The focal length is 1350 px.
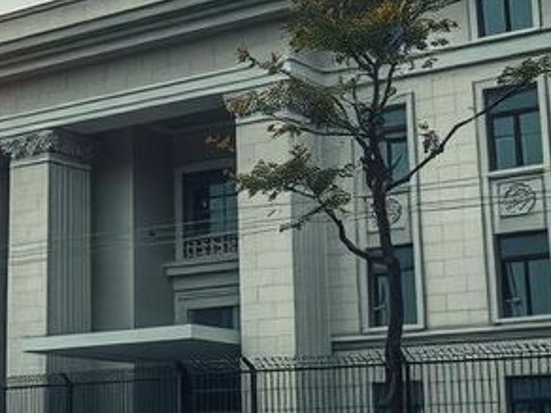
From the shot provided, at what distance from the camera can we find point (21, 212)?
36223mm

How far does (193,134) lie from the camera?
37.8 m

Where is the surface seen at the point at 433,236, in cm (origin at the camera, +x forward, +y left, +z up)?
(3170, -353, -68)

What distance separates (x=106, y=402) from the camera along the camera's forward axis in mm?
35464

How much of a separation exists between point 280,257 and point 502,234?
16.5 feet

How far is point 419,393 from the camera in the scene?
97.0 ft

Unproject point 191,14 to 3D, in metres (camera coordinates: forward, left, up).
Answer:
(33.59, 2.10, 4.80)

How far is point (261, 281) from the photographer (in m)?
32.3

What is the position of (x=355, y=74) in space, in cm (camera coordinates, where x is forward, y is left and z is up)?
(3040, -173, 293)

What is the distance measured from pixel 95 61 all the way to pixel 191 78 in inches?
126

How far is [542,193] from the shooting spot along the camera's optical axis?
30.6m

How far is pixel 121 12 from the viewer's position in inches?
1347

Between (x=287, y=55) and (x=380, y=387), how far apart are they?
8.11 m

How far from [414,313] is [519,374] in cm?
373

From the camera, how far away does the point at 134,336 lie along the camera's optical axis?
31.1 meters

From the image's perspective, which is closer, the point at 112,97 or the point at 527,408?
the point at 527,408

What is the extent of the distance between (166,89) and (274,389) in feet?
27.4

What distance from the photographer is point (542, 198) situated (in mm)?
30538

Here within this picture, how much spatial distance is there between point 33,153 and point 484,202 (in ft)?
40.7
